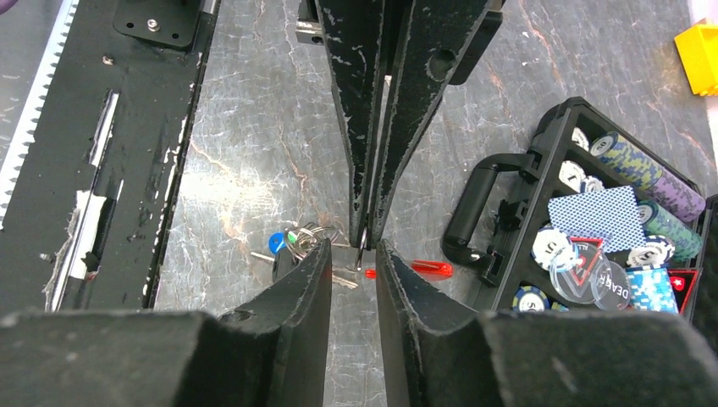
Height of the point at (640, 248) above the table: 6.3 cm
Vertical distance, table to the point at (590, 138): 4.0 cm
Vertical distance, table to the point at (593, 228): 6.2 cm
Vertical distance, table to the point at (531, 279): 5.7 cm
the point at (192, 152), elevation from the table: 0.0 cm
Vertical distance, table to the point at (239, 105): 0.0 cm
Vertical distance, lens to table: 35.0 cm
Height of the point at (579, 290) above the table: 6.4 cm
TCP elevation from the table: 20.5 cm
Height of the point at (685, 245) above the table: 7.2 cm
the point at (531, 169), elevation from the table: 5.7 cm
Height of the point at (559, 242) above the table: 6.1 cm
